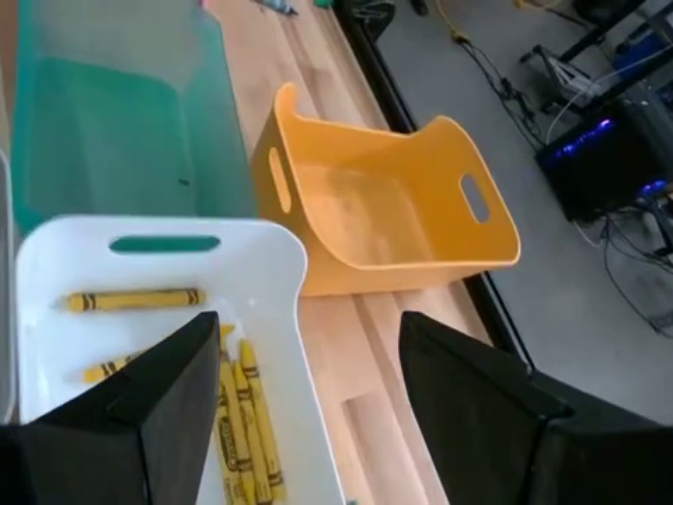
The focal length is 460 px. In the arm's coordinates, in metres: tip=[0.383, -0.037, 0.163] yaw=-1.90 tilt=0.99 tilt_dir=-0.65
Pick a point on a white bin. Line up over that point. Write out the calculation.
White bin: at (279, 260)
Spot straight below the gripper: (156, 440)
Gap right in the image ≈ 0.043 m
Gap up in the image ≈ 0.089 m
Image right, in the arm's axes = (cos(yaw), sin(yaw)) = (cos(-1.90), sin(-1.90)) = (-0.323, -0.946)
Image up, in the arm's axes = (-sin(yaw), cos(yaw)) = (0.946, -0.323)
Move = gap right · image right + gap up · image up = 0.043 · (-0.323, -0.946) + 0.089 · (0.946, -0.323) = (0.070, -0.069) m
New position = tip + move = (0.383, -0.037) + (0.070, -0.069) = (0.453, -0.106) m
Length of the move = √(0.070² + (-0.069)²) = 0.098 m
Lined up to begin with (within 0.02 m)? 0.098 ≥ 0.02, so no
